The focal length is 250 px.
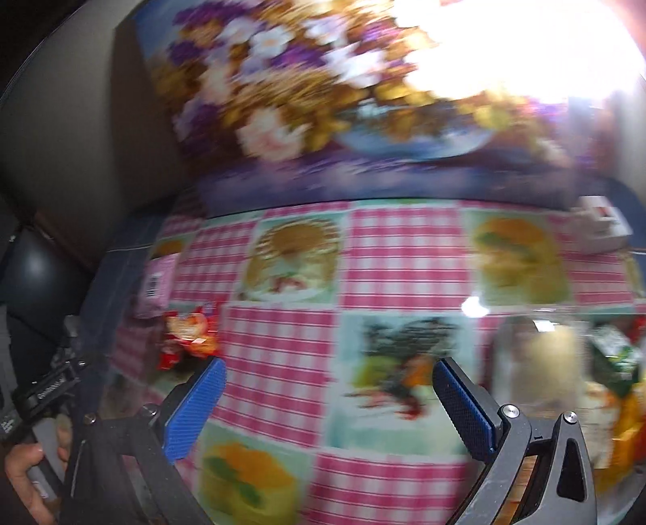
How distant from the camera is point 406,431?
0.515ft

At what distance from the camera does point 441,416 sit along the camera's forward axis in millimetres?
155

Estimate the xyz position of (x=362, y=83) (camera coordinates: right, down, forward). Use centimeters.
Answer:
(3.4, -19.6, 18.1)

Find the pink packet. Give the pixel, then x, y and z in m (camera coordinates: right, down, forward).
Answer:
(156, 283), at (-0.230, -0.002, 0.276)

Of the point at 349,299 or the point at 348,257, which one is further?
the point at 348,257

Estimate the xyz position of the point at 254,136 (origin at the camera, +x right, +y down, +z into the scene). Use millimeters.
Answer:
(-86, -175, 247)

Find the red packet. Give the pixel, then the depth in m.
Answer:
(188, 335), 0.211 m

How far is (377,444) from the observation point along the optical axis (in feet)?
0.518

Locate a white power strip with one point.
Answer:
(602, 222)

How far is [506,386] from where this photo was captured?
0.136 meters

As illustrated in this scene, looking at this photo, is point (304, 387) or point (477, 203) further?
point (477, 203)

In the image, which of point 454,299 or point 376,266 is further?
point 376,266

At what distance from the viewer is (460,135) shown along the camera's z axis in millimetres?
192

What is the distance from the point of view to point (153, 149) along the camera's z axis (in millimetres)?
377

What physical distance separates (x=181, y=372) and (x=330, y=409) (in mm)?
178

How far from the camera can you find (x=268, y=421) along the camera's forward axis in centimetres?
18.8

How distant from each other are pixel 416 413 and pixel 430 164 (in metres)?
0.240

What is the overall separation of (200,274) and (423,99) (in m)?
0.335

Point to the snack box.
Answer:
(617, 355)

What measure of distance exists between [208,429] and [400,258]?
0.838 ft

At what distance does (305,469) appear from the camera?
15.9cm
